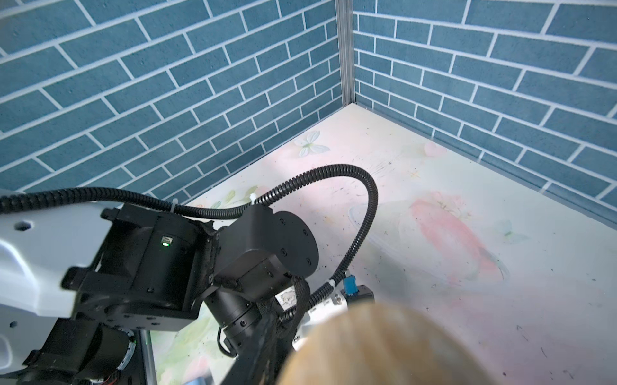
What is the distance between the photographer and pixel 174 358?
350 millimetres

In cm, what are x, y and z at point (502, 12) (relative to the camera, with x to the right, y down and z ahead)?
(31.3, -28.8, 35.5)

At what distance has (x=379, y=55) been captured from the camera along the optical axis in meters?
0.586

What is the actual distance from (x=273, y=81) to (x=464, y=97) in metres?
0.460

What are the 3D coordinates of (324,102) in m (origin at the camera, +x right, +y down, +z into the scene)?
(0.042, -0.304, 0.723)

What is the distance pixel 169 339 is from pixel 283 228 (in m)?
0.358

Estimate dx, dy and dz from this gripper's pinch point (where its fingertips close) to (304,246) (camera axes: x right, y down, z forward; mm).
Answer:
(-6, -14, 87)

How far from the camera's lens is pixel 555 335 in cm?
28.7

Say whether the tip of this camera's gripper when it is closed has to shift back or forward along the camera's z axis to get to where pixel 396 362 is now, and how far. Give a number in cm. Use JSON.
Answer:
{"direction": "back", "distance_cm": 4.2}

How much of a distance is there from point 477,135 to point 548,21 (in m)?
0.201

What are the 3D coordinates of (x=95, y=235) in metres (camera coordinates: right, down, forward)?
(-0.121, 0.019, 0.121)

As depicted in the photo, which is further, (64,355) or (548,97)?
(548,97)

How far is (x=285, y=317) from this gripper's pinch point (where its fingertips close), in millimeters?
116

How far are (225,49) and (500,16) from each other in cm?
52.5

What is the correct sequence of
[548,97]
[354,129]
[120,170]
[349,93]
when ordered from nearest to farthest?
[548,97]
[120,170]
[354,129]
[349,93]

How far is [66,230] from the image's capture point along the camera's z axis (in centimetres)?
11.4

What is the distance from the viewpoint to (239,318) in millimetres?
188

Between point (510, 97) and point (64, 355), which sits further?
point (510, 97)

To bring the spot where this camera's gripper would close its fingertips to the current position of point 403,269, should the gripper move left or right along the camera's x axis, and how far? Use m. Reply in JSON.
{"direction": "right", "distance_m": 0.157}

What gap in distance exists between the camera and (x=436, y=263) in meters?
0.370

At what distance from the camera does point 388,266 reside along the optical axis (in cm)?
38.2

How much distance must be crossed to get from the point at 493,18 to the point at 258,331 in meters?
0.549

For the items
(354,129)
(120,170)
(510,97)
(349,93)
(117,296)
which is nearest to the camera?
(117,296)

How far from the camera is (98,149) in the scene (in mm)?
452

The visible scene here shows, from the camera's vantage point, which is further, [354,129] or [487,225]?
[354,129]

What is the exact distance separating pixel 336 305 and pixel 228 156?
0.538 m

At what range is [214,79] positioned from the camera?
50.6 cm
